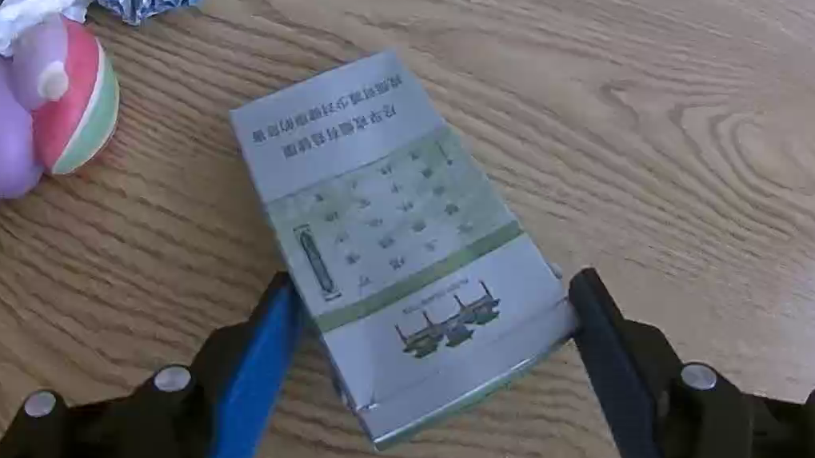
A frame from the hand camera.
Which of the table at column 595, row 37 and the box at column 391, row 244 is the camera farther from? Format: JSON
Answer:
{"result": "table"}
